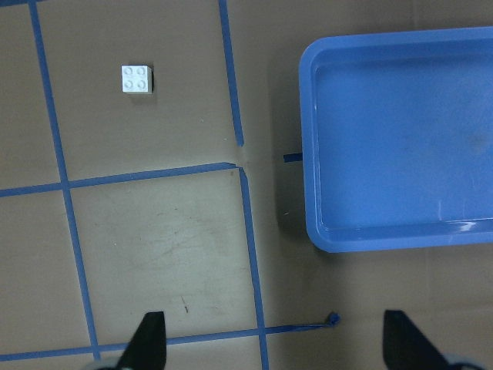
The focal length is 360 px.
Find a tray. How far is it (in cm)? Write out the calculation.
Pixel: (400, 146)
Opposite edges: (394, 33), (405, 248)
Apparent size = √((405 - 394)² + (248 - 33)²) = 215 px
True size ≈ 26.7 cm
Depth = focal length · true size / apparent size = 360 · 26.7 / 215 = 44.7 cm
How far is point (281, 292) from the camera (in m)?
0.500
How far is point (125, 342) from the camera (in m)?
0.513
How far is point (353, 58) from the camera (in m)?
0.453
